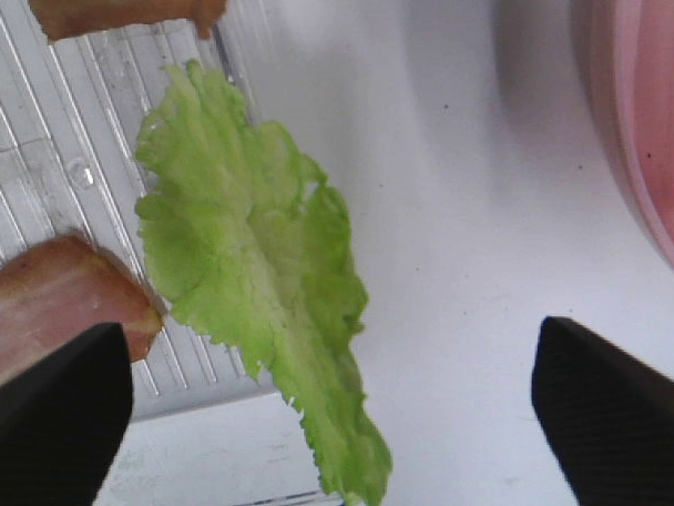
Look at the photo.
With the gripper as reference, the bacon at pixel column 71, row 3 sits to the left.
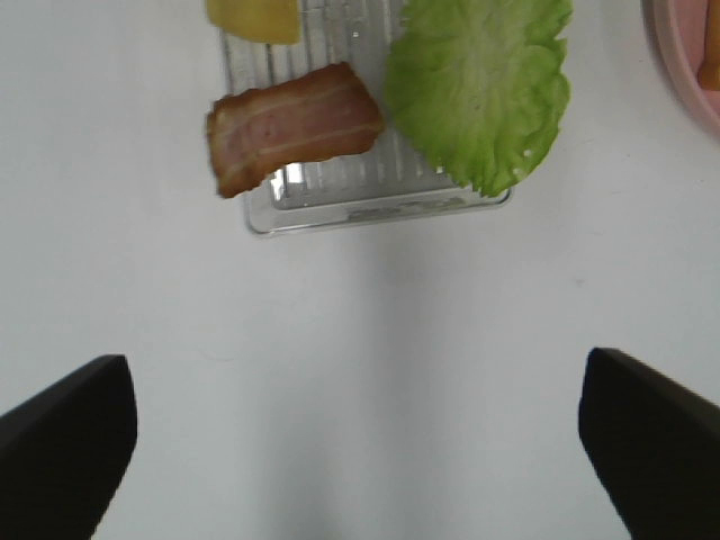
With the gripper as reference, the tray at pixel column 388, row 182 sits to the right.
